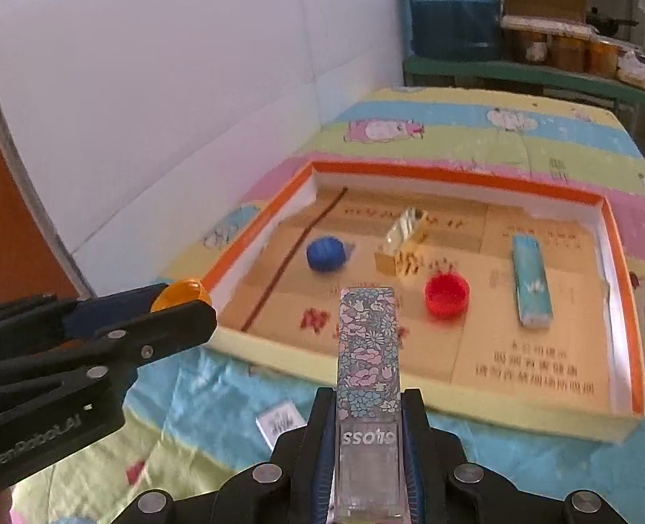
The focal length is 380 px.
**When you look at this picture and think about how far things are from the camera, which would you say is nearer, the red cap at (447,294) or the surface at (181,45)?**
Looks like the red cap at (447,294).

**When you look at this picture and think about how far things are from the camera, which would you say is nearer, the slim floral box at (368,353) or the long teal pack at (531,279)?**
Looks like the slim floral box.

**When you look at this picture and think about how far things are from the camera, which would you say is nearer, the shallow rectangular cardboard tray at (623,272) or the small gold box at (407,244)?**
Looks like the shallow rectangular cardboard tray.

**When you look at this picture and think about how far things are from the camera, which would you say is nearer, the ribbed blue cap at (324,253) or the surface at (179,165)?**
Looks like the ribbed blue cap at (324,253).

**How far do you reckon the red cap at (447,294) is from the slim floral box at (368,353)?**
roughly 15.4 centimeters

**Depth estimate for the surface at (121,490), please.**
Looks like 18.8 centimeters.

